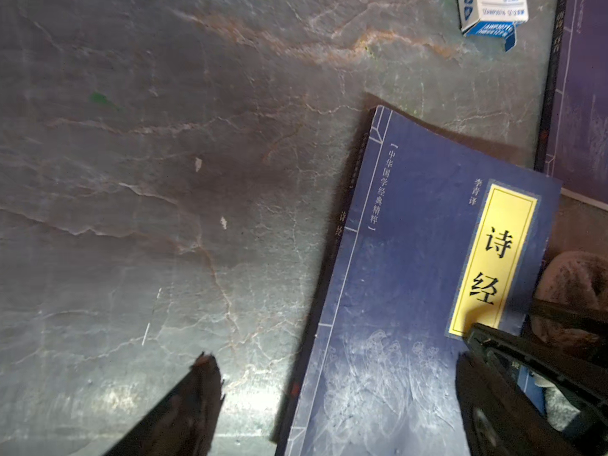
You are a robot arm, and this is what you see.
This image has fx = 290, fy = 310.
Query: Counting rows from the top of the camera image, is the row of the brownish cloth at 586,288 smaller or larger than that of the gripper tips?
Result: Smaller.
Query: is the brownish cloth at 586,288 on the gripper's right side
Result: Yes.
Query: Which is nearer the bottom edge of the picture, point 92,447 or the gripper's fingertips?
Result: Point 92,447.
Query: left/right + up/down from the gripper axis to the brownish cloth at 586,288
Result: 18.9 centimetres right; 6.3 centimetres down.
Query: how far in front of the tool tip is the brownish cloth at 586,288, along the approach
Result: Approx. 10.6 centimetres.
